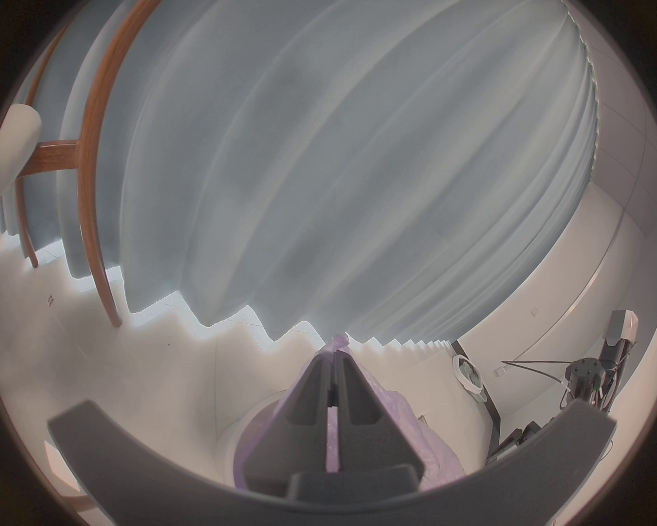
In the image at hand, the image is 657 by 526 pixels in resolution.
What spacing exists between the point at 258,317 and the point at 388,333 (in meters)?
0.685

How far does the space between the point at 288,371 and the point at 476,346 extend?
6.551 ft

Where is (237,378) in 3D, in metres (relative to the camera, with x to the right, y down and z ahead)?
(-0.238, 0.299, 0.380)

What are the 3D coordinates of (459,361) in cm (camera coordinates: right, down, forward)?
(126.1, 95.0, 135.2)

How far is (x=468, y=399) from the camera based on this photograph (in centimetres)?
104.4

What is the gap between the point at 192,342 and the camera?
0.361m

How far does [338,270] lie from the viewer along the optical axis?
44.9 cm

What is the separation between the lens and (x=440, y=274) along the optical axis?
60.1cm

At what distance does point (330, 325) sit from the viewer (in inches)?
28.06

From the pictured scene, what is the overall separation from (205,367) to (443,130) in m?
0.759

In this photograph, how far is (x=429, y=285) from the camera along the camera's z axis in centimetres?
64.6

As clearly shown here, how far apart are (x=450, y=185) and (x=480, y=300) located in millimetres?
956

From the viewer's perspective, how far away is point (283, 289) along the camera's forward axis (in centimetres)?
55.2

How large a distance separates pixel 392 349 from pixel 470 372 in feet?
3.809

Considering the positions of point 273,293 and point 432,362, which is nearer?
point 273,293

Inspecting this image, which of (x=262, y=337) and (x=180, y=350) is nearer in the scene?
(x=180, y=350)

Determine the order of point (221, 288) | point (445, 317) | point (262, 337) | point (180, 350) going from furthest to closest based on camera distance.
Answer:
point (445, 317), point (262, 337), point (221, 288), point (180, 350)

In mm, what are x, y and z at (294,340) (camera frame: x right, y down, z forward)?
(-147, 320, 702)

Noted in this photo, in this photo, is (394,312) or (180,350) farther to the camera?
(394,312)

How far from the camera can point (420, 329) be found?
3.207 feet

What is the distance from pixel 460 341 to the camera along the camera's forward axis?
5.250ft

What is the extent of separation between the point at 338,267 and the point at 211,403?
449mm

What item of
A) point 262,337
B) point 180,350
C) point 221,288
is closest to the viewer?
point 180,350
